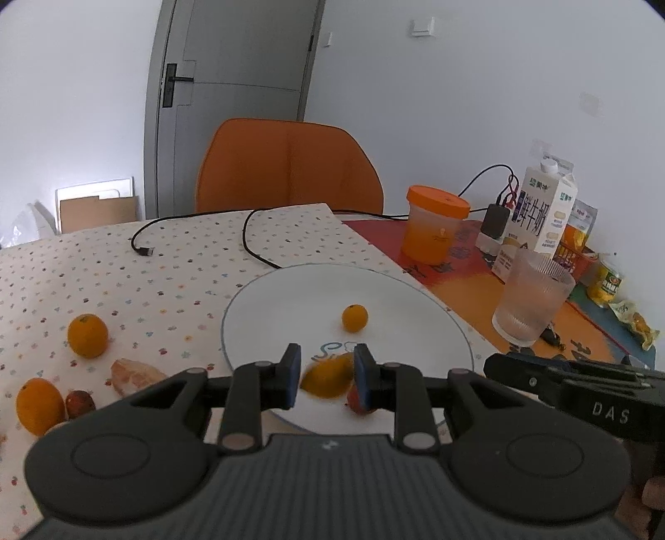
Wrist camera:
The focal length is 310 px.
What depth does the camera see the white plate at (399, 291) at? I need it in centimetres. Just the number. 31.9
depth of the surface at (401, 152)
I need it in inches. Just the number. 42.4
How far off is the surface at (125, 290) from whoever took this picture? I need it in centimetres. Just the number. 28.3
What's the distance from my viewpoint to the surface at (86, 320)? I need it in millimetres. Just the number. 195
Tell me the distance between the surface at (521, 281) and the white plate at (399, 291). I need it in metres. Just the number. 0.144
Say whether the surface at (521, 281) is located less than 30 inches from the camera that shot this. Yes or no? yes
